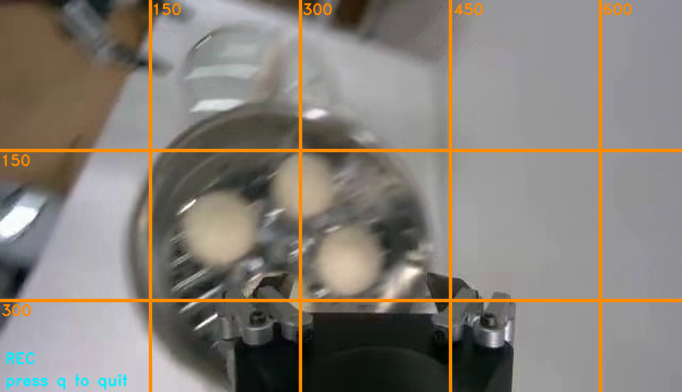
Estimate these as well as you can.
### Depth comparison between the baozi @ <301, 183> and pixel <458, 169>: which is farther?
pixel <458, 169>

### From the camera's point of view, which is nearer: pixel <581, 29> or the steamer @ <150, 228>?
the steamer @ <150, 228>

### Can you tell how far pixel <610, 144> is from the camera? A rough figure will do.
15 in

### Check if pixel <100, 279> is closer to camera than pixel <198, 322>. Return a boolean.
false

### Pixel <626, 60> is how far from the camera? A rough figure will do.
15 in

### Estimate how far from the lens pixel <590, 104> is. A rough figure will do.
16 in

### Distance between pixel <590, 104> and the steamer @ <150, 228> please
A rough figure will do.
20 in

